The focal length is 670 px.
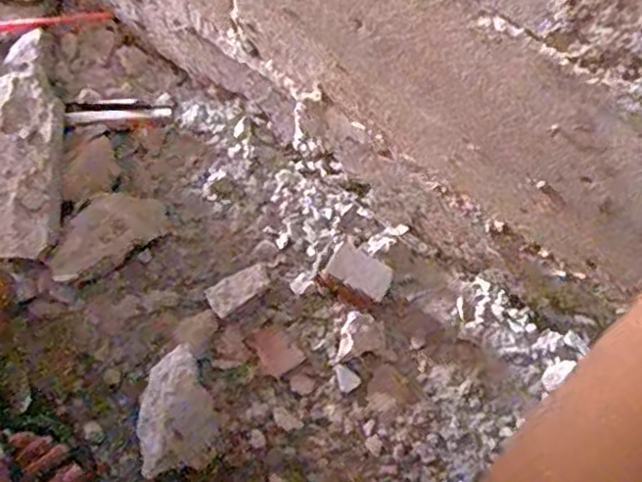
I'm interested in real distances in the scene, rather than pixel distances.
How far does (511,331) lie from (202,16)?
0.43 m

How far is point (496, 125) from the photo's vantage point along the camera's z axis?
18.28 inches

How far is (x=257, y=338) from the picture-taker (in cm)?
68.7

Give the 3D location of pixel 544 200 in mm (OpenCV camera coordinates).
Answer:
(167, -30, 502)

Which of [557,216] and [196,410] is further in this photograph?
[196,410]

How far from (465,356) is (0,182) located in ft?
1.63

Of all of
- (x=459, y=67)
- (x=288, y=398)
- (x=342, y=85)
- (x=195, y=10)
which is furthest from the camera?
(x=288, y=398)

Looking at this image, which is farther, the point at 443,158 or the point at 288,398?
the point at 288,398

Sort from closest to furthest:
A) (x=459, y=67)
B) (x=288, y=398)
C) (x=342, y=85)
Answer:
1. (x=459, y=67)
2. (x=342, y=85)
3. (x=288, y=398)

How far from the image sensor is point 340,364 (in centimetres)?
68.2

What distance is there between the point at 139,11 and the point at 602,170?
1.589 ft

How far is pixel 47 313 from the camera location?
67.5 centimetres

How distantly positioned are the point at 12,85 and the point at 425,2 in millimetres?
459

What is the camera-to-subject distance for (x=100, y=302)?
0.69m

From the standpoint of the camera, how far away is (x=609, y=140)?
406 mm

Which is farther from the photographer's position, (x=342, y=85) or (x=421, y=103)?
(x=342, y=85)

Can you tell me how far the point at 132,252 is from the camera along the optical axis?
699 mm

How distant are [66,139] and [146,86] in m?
0.12

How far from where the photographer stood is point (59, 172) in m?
0.67

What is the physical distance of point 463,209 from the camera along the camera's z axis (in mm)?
584

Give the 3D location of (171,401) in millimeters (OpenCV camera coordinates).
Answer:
(-133, 142, 594)

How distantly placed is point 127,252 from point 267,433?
0.23 meters

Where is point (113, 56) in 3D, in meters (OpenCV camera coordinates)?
(-0.234, -0.208, 0.753)
